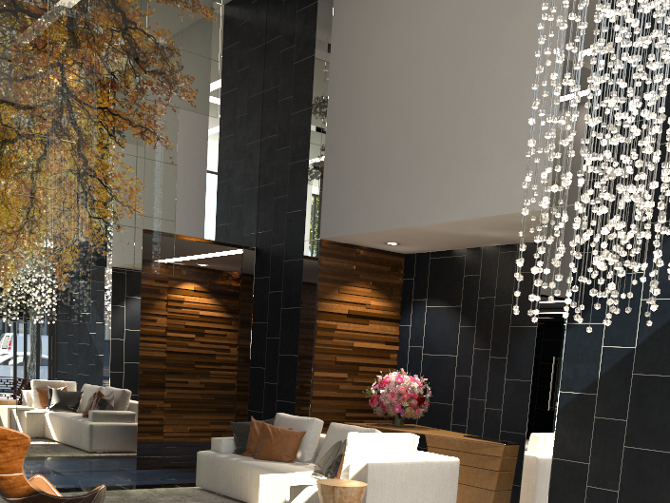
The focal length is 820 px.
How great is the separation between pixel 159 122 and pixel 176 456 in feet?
14.6

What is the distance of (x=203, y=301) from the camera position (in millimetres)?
13586

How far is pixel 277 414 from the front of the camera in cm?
847

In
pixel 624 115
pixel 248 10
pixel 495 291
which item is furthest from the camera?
pixel 248 10

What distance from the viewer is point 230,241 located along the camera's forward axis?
34.8 ft

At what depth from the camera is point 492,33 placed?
8054 mm

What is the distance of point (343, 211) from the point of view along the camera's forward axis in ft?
31.0

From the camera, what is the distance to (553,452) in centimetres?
671

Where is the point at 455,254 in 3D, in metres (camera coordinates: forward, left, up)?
(9.81, -1.39, -0.04)

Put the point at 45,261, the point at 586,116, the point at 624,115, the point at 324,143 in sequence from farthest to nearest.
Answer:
the point at 324,143 > the point at 45,261 > the point at 586,116 > the point at 624,115

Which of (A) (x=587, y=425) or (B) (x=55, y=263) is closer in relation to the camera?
(A) (x=587, y=425)

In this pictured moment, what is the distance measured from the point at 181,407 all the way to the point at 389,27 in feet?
22.2

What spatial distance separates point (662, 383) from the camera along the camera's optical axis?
6.06 meters

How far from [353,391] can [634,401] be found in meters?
4.25

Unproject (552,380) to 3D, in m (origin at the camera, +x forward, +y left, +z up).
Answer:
(6.85, -1.83, -1.05)

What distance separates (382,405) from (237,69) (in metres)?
4.45

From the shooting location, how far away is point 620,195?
263 inches

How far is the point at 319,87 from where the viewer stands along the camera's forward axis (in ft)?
33.1

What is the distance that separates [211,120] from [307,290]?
2367 millimetres

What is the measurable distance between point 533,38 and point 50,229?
4.71 meters

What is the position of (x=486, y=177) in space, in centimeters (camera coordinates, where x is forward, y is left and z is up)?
(784, -135, 63)

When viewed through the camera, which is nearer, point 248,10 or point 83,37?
point 83,37
